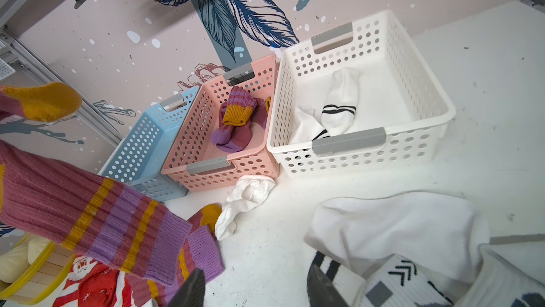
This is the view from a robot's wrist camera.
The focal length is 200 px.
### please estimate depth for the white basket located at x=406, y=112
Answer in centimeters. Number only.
32.6

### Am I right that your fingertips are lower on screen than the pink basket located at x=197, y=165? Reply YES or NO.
YES

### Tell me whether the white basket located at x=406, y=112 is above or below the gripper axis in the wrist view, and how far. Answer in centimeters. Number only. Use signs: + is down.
-0.8

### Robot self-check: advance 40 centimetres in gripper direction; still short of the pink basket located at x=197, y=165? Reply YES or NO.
NO

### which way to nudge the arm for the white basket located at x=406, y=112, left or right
right

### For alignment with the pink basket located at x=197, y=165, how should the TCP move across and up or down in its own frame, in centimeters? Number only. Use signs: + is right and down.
[-9.5, 6.7]

